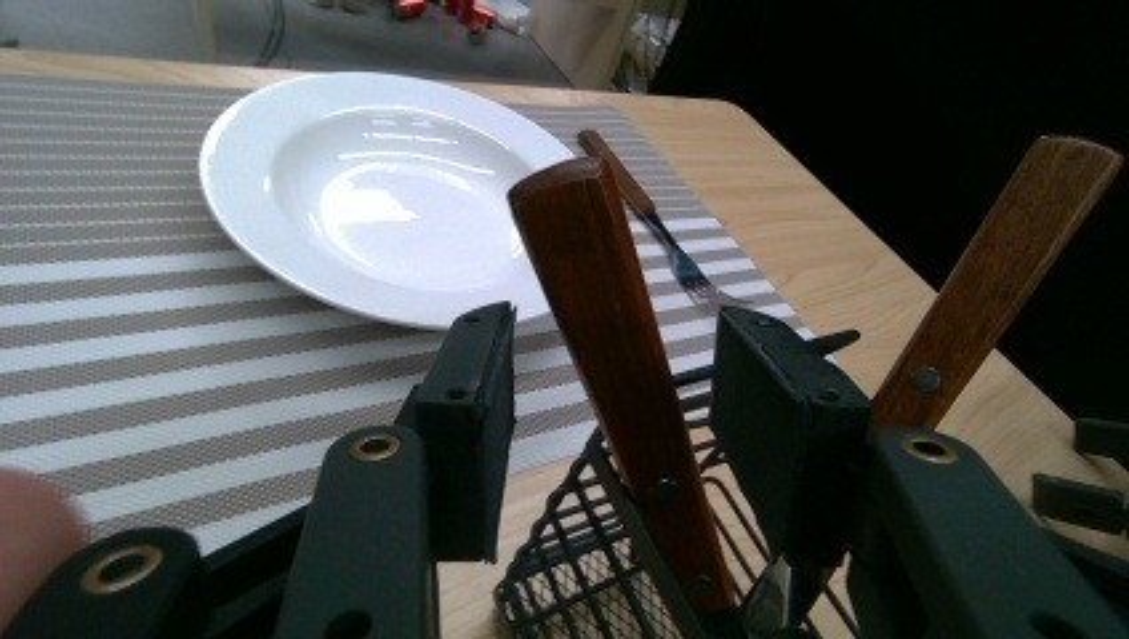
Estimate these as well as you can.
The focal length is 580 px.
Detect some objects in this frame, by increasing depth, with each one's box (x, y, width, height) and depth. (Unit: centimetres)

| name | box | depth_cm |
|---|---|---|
| fork with wooden handle | [509, 157, 226, 455] | 9.0 |
| wooden handled knife | [871, 136, 250, 295] | 12.6 |
| striped placemat | [0, 77, 799, 474] | 22.8 |
| white plate | [200, 72, 372, 255] | 32.6 |
| fork with wooden handle | [578, 130, 173, 174] | 38.2 |

